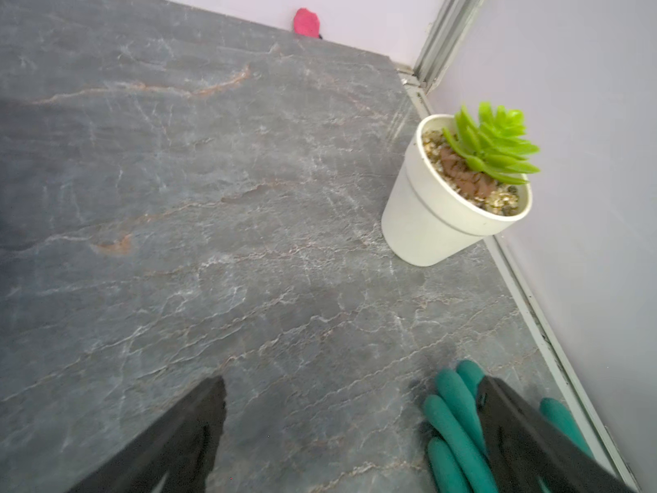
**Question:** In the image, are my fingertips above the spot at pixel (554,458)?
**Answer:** Yes

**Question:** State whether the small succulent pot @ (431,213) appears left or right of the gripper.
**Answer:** Right

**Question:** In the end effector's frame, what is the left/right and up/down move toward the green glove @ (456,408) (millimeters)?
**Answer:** 66 millimeters to the right / 74 millimeters down

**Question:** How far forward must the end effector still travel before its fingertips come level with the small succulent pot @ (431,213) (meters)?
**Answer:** Approx. 0.115 meters

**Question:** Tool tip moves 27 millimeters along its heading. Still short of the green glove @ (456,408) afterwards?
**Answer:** Yes

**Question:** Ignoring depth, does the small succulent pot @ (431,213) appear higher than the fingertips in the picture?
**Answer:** Yes

